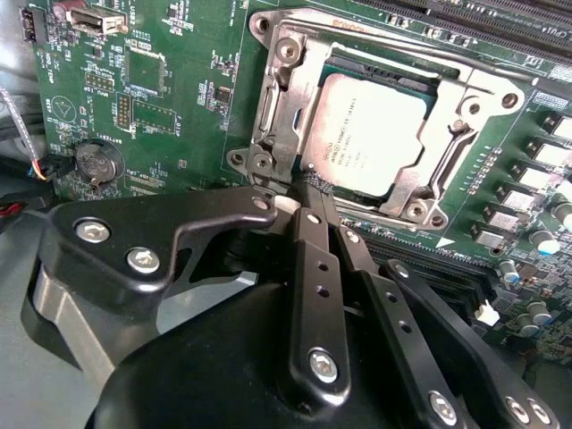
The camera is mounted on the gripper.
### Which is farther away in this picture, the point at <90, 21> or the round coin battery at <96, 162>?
That's the round coin battery at <96, 162>.

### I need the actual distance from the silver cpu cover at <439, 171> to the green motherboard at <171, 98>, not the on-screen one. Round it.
roughly 12 centimetres

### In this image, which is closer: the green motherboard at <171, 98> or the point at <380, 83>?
Should be the point at <380, 83>.

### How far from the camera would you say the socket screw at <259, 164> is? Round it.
Depth: 15 centimetres.

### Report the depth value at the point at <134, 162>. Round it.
17 centimetres or so.

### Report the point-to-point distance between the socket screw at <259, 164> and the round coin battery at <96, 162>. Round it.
They're about 8 centimetres apart.

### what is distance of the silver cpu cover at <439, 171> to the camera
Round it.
Approximately 14 centimetres.

